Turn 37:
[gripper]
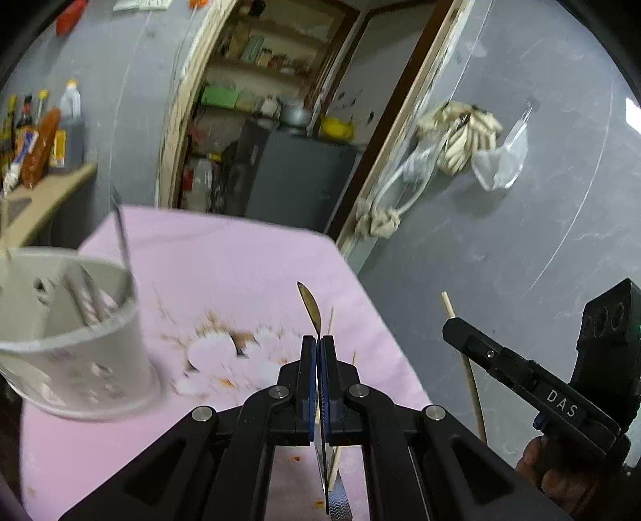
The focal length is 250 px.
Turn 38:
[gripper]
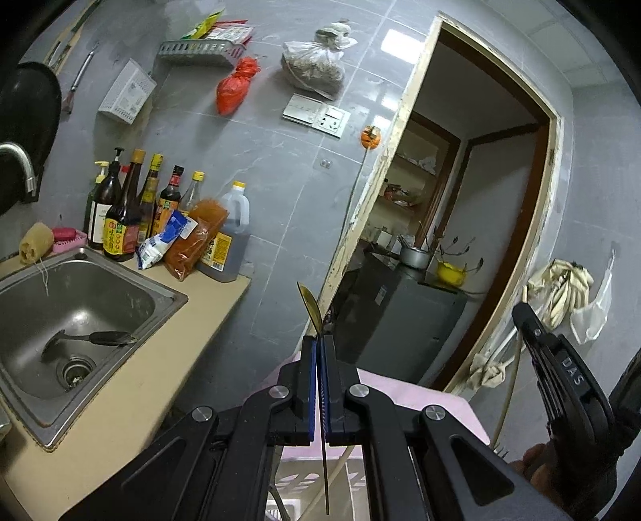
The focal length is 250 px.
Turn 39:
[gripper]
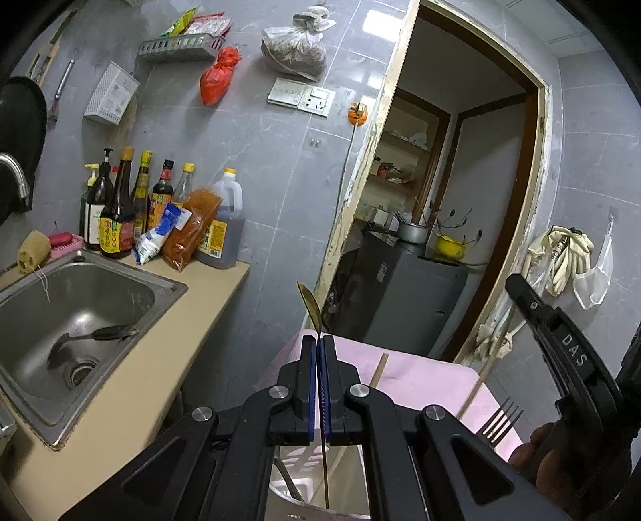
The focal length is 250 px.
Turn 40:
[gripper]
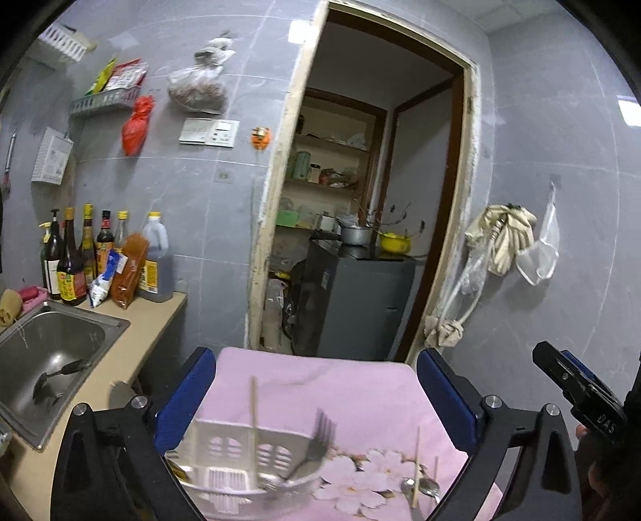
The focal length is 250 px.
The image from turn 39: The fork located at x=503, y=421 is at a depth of 34.0 cm.
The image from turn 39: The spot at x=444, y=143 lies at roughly 165.2 cm from the camera.
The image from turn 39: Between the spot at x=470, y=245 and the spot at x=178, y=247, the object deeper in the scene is the spot at x=470, y=245.
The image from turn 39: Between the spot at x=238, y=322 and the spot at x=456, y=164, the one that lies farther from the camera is the spot at x=456, y=164.
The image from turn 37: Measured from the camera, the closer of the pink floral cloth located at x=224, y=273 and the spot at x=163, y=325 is the spot at x=163, y=325.
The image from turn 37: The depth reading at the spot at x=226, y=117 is 150.5 cm.
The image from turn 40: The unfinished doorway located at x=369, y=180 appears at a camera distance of 193.3 cm.
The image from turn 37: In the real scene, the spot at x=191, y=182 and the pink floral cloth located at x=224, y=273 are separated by 136.1 cm, point to point.
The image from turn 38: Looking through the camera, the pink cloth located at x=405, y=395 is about 45.0 cm away.
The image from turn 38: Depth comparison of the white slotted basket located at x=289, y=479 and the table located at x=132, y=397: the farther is the table.
